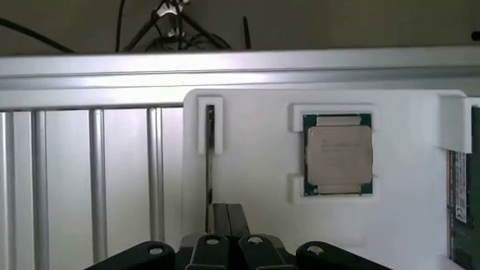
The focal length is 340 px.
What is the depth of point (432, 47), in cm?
24.2
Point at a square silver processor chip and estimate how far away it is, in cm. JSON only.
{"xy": [338, 149], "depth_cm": 21.5}
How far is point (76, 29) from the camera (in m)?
1.081
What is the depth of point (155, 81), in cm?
23.6
